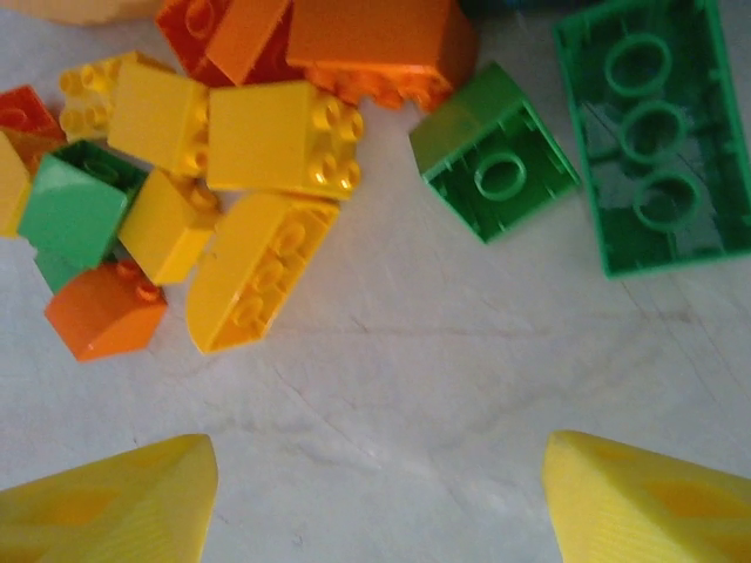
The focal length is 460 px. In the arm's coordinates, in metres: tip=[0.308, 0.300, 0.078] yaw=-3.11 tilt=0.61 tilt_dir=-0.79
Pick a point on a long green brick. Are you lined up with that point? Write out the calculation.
Long green brick: at (657, 130)
Spot straight below the gripper: (461, 384)
Error right in the picture ≈ 0.052 m
Error up in the picture ≈ 0.069 m
Picture right, in the arm's axes = (cos(yaw), sin(yaw)) = (cos(-3.11), sin(-3.11)) = (-1.000, -0.032)
Picture up, in the arm's axes = (-sin(yaw), cos(yaw)) = (0.032, -1.000)
Move = error right × picture right + error up × picture up = 0.052 × (-1.000, -0.032) + 0.069 × (0.032, -1.000) = (-0.050, -0.071) m
New position = tip + move = (0.308, 0.300) + (-0.050, -0.071) = (0.258, 0.229) m
Length of the move = √((-0.050)² + (-0.071)²) = 0.087 m
Lined up (within 0.02 m)? 0.087 ≥ 0.02, so no
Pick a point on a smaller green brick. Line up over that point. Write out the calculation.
Smaller green brick: at (496, 153)
Spot straight below the gripper: (461, 384)
Error right in the picture ≈ 0.016 m
Error up in the picture ≈ 0.068 m
Picture right, in the arm's axes = (cos(yaw), sin(yaw)) = (cos(-3.11), sin(-3.11)) = (-1.000, -0.032)
Picture up, in the arm's axes = (-sin(yaw), cos(yaw)) = (0.032, -1.000)
Move = error right × picture right + error up × picture up = 0.016 × (-1.000, -0.032) + 0.068 × (0.032, -1.000) = (-0.014, -0.069) m
New position = tip + move = (0.308, 0.300) + (-0.014, -0.069) = (0.294, 0.231) m
Length of the move = √((-0.014)² + (-0.069)²) = 0.070 m
Lined up to begin with (within 0.02 m)? 0.070 ≥ 0.02, so no
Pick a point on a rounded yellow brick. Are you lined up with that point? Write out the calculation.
Rounded yellow brick: at (258, 271)
Spot straight below the gripper: (461, 384)
Error right in the picture ≈ -0.063 m
Error up in the picture ≈ 0.037 m
Picture right, in the arm's axes = (cos(yaw), sin(yaw)) = (cos(-3.11), sin(-3.11)) = (-1.000, -0.032)
Picture up, in the arm's axes = (-sin(yaw), cos(yaw)) = (0.032, -1.000)
Move = error right × picture right + error up × picture up = -0.063 × (-1.000, -0.032) + 0.037 × (0.032, -1.000) = (0.064, -0.035) m
New position = tip + move = (0.308, 0.300) + (0.064, -0.035) = (0.372, 0.265) m
Length of the move = √(0.064² + (-0.035)²) = 0.073 m
Lined up (within 0.02 m)? 0.073 ≥ 0.02, so no
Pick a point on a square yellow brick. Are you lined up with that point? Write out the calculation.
Square yellow brick: at (282, 135)
Spot straight below the gripper: (461, 384)
Error right in the picture ≈ -0.046 m
Error up in the picture ≈ 0.078 m
Picture right, in the arm's axes = (cos(yaw), sin(yaw)) = (cos(-3.11), sin(-3.11)) = (-1.000, -0.032)
Picture up, in the arm's axes = (-sin(yaw), cos(yaw)) = (0.032, -1.000)
Move = error right × picture right + error up × picture up = -0.046 × (-1.000, -0.032) + 0.078 × (0.032, -1.000) = (0.048, -0.077) m
New position = tip + move = (0.308, 0.300) + (0.048, -0.077) = (0.356, 0.223) m
Length of the move = √(0.048² + (-0.077)²) = 0.091 m
Lined up (within 0.02 m)? 0.091 ≥ 0.02, so no
